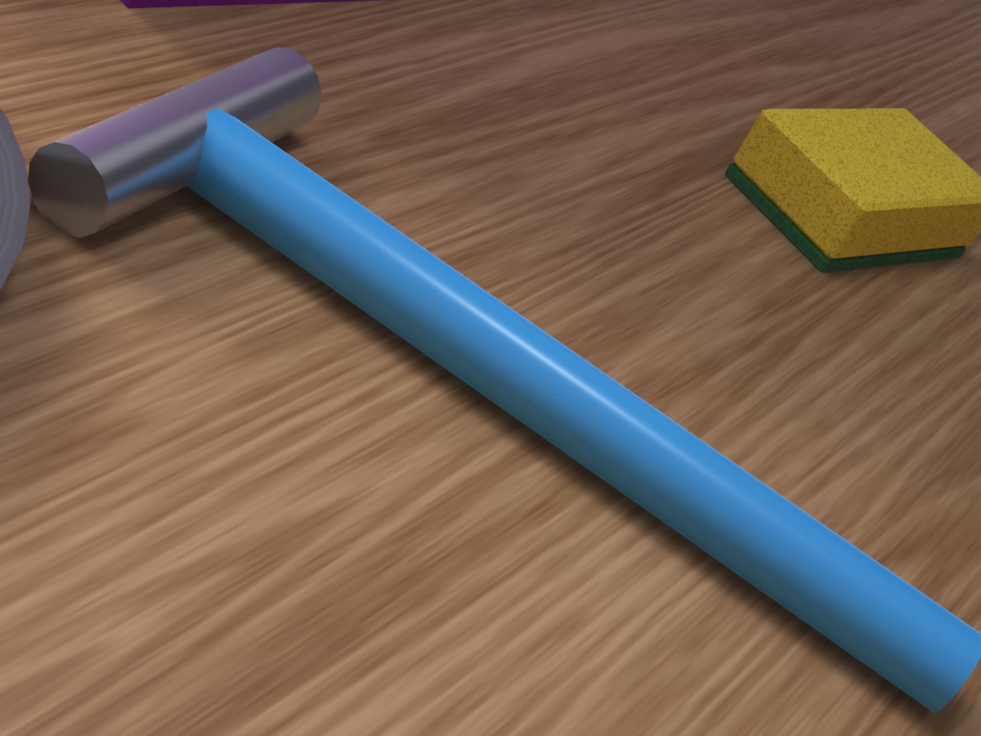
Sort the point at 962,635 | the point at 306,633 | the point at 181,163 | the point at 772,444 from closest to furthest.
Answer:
the point at 306,633, the point at 962,635, the point at 181,163, the point at 772,444

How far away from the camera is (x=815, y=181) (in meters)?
0.624

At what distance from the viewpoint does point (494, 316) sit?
46.9 cm

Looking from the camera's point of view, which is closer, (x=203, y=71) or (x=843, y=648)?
(x=843, y=648)

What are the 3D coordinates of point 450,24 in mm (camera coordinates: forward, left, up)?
(658, 16, 135)

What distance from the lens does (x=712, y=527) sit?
1.490 feet

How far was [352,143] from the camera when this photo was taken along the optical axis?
1.834 ft

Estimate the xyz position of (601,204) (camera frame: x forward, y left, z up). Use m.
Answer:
(0.598, -0.040, 0.059)

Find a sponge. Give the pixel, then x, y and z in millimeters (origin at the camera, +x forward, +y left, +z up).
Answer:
(858, 186), at (620, -136, 67)

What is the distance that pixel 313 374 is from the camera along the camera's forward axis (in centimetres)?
45.8

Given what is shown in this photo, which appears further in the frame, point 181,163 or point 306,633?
point 181,163

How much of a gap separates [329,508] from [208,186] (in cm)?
11.7

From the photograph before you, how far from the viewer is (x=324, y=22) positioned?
2.023ft

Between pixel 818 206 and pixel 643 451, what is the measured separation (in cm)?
20.3

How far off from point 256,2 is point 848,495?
27.4 centimetres

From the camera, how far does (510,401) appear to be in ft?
1.535

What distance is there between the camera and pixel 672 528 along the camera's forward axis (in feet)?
1.546

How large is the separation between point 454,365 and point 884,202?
22.2 cm
